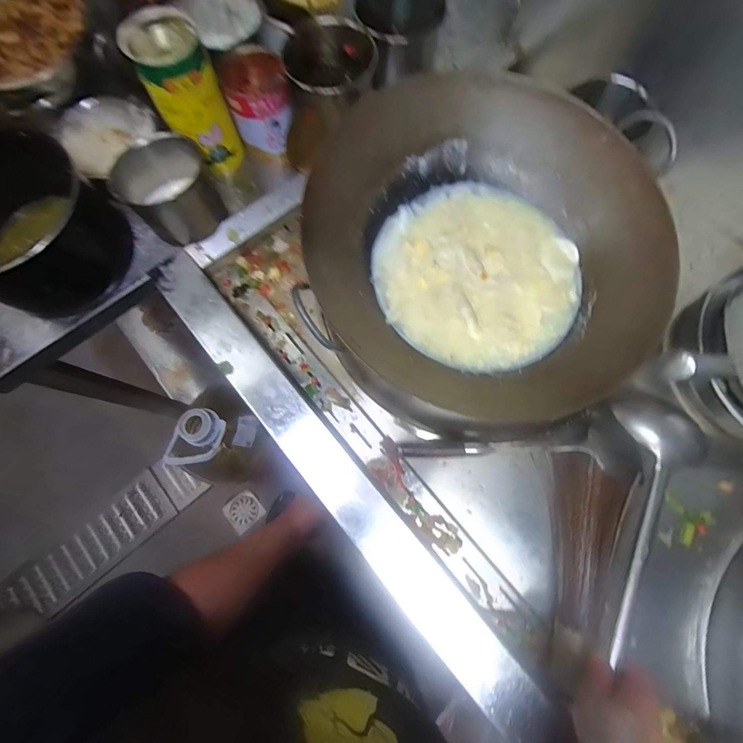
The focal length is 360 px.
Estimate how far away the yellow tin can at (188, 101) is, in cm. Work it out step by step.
Edges: (136, 10), (236, 171)
Actual span: about 28.4 cm
Span in pixels = sqrt((236 - 136)^2 + (171 - 10)^2) = 190 px
Distance from the camera = focal length * actual span / span in pixels = 360 * 28.4 / 190 = 53.8 cm
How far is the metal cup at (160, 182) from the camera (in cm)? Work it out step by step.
Edges: (129, 146), (218, 226)
Actual span: about 19.0 cm
Span in pixels = sqrt((218 - 129)^2 + (226 - 146)^2) = 120 px
Distance from the camera = focal length * actual span / span in pixels = 360 * 19.0 / 120 = 57.0 cm
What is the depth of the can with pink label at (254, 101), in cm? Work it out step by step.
Edges: (241, 45), (277, 157)
Actual span: about 18.6 cm
Span in pixels = sqrt((277 - 241)^2 + (157 - 45)^2) = 118 px
Distance from the camera = focal length * actual span / span in pixels = 360 * 18.6 / 118 = 56.7 cm
